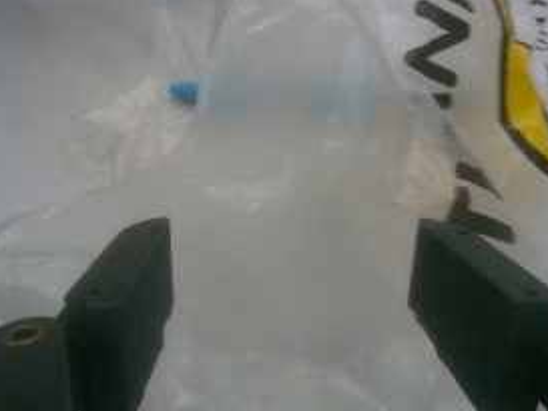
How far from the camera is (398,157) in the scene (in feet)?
0.81

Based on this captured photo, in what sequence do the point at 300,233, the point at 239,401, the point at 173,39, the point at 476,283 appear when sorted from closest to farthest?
the point at 476,283 → the point at 239,401 → the point at 300,233 → the point at 173,39

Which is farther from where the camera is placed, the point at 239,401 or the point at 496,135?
the point at 496,135

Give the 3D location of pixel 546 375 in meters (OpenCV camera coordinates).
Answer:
(0.042, 0.027, 0.068)

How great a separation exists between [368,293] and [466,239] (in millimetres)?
116

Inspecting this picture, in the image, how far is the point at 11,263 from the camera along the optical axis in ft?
0.67

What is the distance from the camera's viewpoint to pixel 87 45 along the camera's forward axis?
29.9 cm

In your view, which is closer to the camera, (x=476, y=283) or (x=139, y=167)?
(x=476, y=283)

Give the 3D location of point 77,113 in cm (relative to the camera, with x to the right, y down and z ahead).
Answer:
(-12.0, -5.6, 26.2)

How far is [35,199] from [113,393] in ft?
0.62

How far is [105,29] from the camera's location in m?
0.31

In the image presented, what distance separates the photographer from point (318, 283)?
0.671 feet

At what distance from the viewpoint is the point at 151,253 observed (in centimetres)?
8.5

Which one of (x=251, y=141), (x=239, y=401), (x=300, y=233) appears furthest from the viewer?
(x=251, y=141)

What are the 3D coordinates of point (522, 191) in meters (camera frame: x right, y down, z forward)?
(0.132, -0.007, 0.237)

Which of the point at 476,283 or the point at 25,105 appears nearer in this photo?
the point at 476,283

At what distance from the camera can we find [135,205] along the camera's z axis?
22.6 cm

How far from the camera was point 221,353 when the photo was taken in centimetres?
18.6

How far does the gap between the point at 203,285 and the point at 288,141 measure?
0.323 ft

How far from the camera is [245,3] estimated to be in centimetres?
31.5

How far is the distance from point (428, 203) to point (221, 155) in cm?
11.4

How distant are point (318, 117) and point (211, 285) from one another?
0.12 metres

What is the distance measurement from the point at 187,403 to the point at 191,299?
0.148ft
